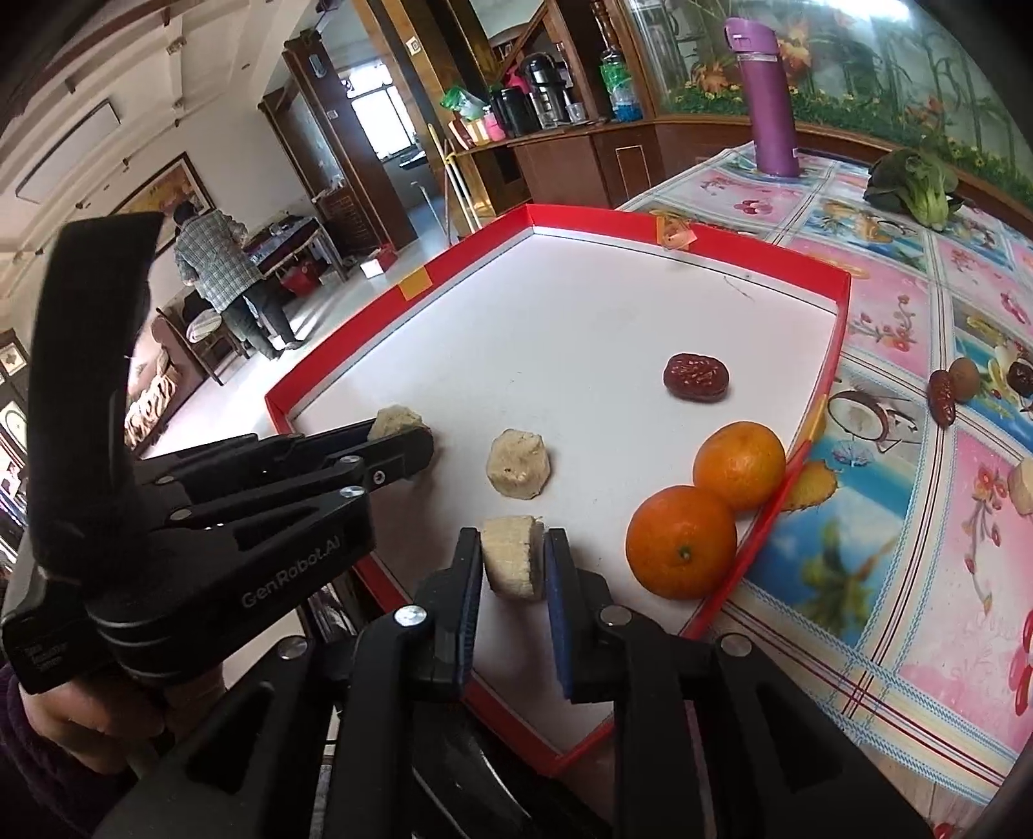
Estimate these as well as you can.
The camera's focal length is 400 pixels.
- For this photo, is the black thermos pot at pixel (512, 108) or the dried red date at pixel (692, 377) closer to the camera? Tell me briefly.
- The dried red date is nearer.
